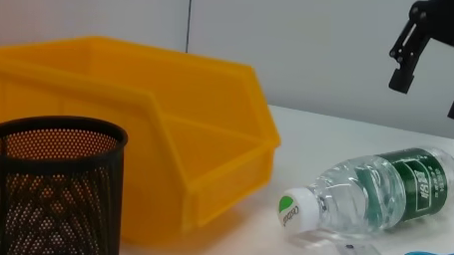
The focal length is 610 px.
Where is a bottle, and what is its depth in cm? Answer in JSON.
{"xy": [365, 195], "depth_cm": 45.8}
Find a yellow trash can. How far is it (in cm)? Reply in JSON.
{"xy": [193, 112], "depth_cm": 54.6}
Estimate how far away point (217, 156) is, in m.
0.528
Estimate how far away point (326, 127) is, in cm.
78.5
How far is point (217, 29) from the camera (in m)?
0.900
